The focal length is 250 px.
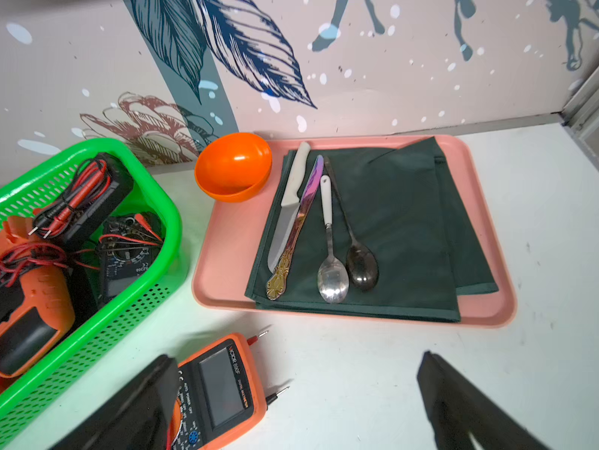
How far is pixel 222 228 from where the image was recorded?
1.212 feet

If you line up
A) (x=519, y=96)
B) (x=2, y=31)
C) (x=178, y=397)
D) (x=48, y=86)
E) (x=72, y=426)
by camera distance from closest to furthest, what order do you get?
(x=178, y=397), (x=72, y=426), (x=2, y=31), (x=48, y=86), (x=519, y=96)

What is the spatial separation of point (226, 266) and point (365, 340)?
0.20 m

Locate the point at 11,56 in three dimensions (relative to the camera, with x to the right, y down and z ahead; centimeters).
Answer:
(-40.1, -21.8, 34.1)

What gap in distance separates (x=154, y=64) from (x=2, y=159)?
38.1 centimetres

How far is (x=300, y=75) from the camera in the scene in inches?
15.33

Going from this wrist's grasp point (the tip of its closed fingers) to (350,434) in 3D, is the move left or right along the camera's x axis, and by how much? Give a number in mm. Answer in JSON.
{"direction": "right", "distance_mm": 51}

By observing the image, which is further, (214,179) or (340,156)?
(340,156)

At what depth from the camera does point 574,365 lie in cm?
25.6

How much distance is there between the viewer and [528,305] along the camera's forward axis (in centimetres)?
28.6

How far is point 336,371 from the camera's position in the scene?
275mm

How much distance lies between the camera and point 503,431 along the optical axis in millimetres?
60

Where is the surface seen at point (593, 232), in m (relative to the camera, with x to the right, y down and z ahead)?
(0.364, 0.008, 0.317)

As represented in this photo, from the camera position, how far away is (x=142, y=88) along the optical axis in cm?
38.8

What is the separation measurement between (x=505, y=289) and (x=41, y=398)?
19.81 inches

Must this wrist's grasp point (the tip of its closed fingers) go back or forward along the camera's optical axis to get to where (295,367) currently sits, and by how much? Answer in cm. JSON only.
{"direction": "forward", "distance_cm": 18.6}

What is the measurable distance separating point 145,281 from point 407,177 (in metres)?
0.35

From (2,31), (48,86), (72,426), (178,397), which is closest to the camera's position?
(178,397)

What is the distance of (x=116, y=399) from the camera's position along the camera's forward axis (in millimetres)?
71

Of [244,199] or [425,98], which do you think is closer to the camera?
[244,199]

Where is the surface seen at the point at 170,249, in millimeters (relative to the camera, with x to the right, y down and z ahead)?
(-134, 23, 260)

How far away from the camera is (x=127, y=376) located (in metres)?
0.29

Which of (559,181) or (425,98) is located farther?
(425,98)

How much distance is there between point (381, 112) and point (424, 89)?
7.1 cm

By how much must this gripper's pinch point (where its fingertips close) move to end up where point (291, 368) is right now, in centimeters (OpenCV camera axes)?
(-0.9, 9.9, 18.6)

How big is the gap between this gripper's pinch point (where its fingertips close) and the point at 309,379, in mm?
208

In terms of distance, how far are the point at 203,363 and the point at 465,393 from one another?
24.7 cm
